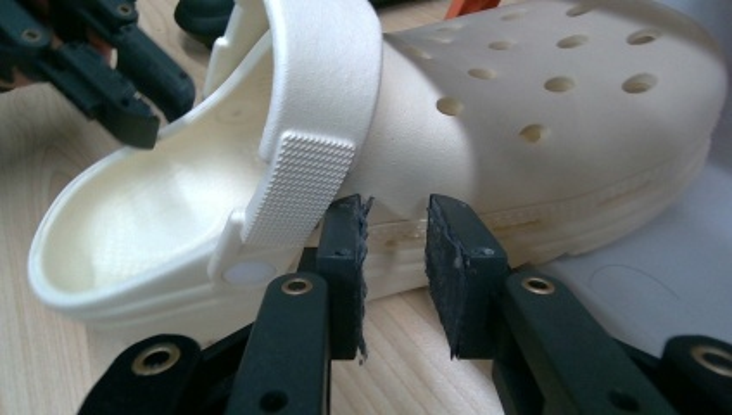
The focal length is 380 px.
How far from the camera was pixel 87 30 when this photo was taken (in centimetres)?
16.6

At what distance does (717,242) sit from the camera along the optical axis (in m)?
0.154

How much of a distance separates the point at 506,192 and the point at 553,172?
0.025m

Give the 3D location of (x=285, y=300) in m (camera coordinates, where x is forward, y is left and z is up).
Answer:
(0.066, 0.014, -0.016)

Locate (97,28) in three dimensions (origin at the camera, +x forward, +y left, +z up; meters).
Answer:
(0.160, 0.115, 0.077)

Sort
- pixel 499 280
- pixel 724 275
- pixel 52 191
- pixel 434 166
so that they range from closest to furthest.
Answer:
pixel 499 280
pixel 434 166
pixel 724 275
pixel 52 191

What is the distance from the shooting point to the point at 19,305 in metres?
0.187

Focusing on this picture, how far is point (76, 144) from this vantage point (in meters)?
0.248

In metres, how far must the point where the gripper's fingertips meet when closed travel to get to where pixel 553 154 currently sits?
0.064

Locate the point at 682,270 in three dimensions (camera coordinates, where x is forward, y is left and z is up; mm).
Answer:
(150, -128, -26)

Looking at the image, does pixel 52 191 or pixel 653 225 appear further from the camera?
pixel 52 191

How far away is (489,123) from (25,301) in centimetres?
23.4

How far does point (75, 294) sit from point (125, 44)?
0.101 metres

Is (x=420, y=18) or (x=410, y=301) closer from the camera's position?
(x=410, y=301)

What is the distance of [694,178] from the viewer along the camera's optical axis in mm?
170

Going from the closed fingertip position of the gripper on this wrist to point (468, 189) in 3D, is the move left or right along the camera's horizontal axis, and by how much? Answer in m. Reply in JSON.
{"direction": "right", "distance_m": 0.023}

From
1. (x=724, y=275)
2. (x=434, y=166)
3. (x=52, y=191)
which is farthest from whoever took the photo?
(x=52, y=191)

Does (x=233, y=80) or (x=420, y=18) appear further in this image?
(x=420, y=18)

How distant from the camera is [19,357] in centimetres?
17.2

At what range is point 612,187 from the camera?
0.138m

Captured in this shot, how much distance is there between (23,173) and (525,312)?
1.000 feet

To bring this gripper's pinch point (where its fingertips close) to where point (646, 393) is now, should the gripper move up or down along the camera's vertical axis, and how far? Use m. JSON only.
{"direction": "down", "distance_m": 0.016}

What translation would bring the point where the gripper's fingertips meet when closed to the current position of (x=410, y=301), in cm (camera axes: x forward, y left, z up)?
(5.2, -1.1, -3.5)

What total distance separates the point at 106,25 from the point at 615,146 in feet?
0.687

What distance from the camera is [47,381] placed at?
0.540 ft

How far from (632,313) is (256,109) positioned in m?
0.170

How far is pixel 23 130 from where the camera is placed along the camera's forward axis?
0.860ft
